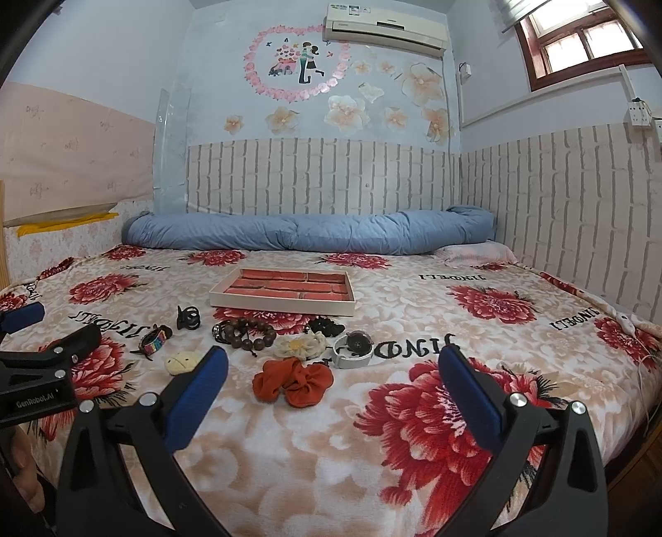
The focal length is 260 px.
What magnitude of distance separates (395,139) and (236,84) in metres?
1.116

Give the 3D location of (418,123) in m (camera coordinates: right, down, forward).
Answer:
(0.564, -0.965, 1.401)

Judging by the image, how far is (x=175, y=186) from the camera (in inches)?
55.59

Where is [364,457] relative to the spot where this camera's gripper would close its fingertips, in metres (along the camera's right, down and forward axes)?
(0.031, 0.144, 0.068)

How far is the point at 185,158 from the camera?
1.370m

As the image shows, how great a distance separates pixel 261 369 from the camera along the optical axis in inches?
13.48

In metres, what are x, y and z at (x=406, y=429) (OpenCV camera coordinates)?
(0.081, 0.171, 0.227)

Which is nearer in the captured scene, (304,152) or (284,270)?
(284,270)

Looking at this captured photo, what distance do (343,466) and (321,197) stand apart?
1.469 metres

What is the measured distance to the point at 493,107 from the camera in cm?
100.2

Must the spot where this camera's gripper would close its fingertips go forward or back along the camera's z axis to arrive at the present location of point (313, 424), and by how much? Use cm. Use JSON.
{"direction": "forward", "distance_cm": 10.9}

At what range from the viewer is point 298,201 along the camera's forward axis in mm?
1512

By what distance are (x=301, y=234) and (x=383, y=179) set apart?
0.718 m

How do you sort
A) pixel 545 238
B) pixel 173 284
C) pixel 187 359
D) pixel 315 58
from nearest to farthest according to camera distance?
pixel 187 359 < pixel 173 284 < pixel 545 238 < pixel 315 58

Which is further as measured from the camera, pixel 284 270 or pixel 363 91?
pixel 363 91

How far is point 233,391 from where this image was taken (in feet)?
0.918

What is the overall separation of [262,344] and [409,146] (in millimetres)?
1524

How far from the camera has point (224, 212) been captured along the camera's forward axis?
1.499 m

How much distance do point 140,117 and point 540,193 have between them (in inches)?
85.79

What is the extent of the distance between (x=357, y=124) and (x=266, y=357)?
1486 mm

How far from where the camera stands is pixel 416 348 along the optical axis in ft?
1.353

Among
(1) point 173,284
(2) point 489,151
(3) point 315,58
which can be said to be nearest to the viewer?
(1) point 173,284

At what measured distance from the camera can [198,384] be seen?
80 mm

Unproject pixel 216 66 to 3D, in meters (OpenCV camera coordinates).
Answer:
(-0.802, -1.425, 1.202)

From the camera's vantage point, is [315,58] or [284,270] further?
[315,58]

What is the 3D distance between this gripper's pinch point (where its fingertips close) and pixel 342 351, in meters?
0.302

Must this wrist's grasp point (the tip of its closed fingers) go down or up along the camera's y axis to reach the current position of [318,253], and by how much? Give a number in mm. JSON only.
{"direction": "up", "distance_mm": 117}
